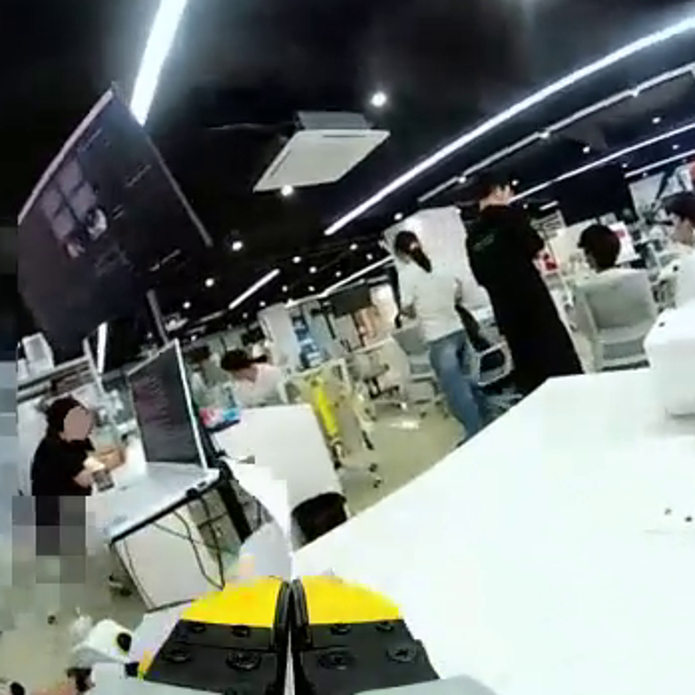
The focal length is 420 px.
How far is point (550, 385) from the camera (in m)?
0.928
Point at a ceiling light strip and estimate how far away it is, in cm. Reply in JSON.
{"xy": [496, 120], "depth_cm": 305.8}
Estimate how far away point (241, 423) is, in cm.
216.1
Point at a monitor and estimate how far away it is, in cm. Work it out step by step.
Position in the image: (170, 425)
Edge pixels: (152, 357), (178, 462)
Apparent size = √((178 - 152)² + (462 - 357)²) = 108 px
True size ≈ 21.5 cm
Distance from the camera = focal length × true size / apparent size = 420 × 21.5 / 108 = 83.6 cm
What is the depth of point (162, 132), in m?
2.463
